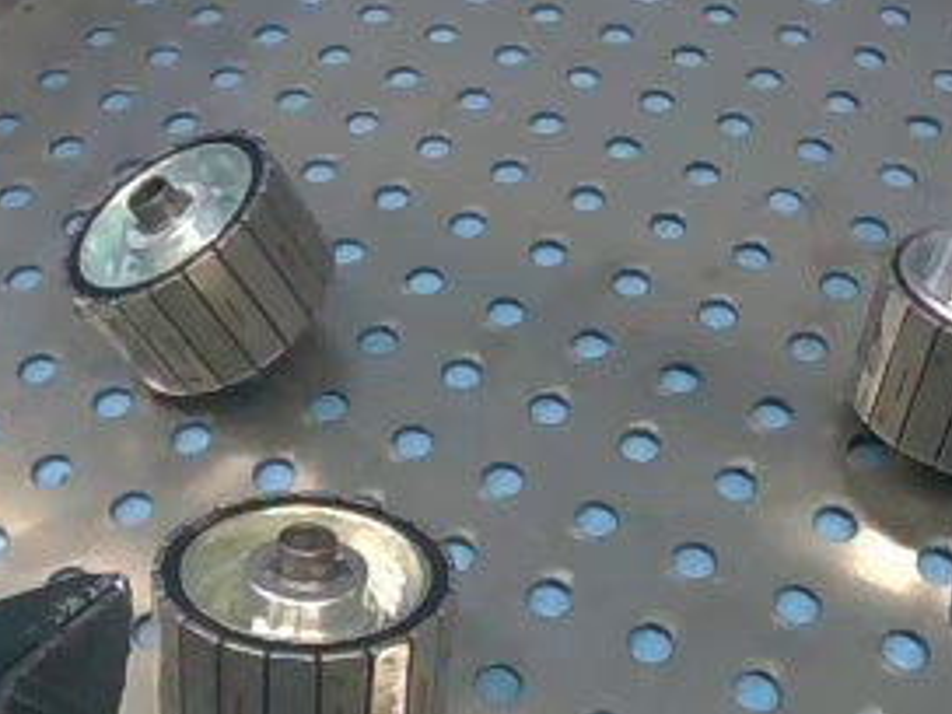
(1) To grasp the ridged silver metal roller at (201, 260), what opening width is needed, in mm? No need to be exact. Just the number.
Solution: 38
